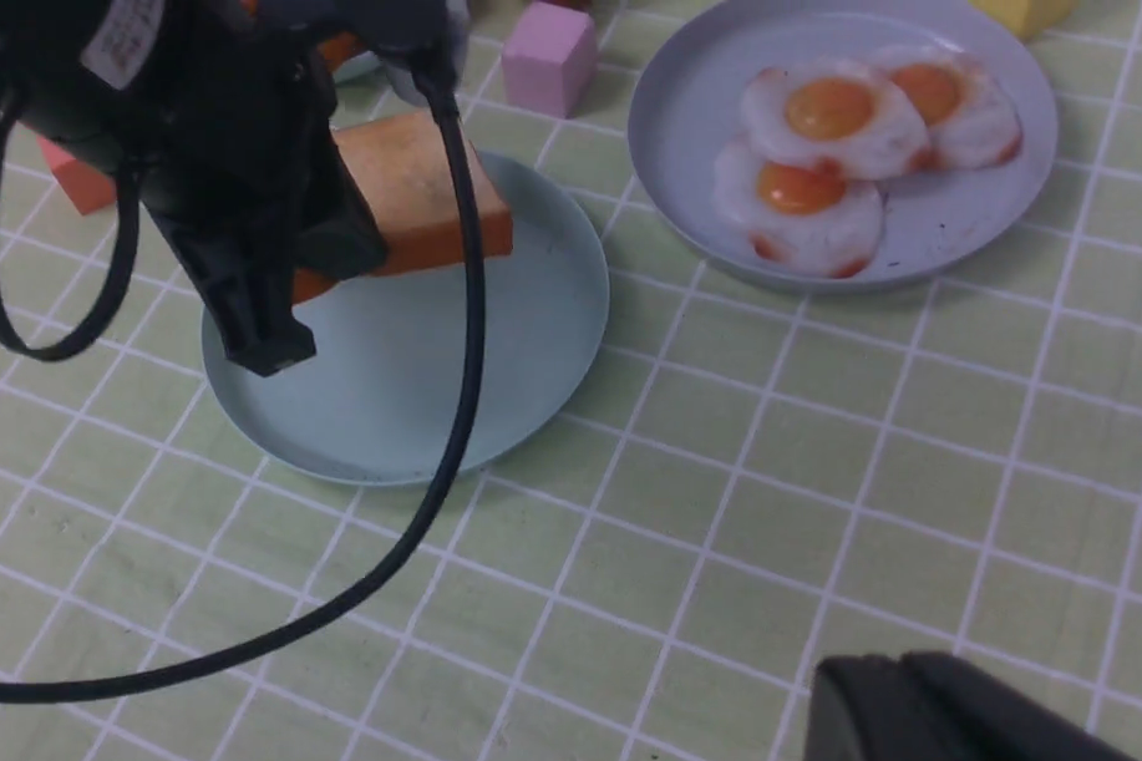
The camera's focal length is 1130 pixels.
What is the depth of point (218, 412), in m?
0.520
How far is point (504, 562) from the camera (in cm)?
46.1
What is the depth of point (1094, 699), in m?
0.401
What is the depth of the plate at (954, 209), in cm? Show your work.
Real size ≈ 18.5 cm
Edge pixels: (630, 146), (1056, 146)
Size in pixels = 1056 - 630 = 426 px
Distance = focal length × real size / size in pixels = 1130 × 18.5 / 426 = 49.1 cm
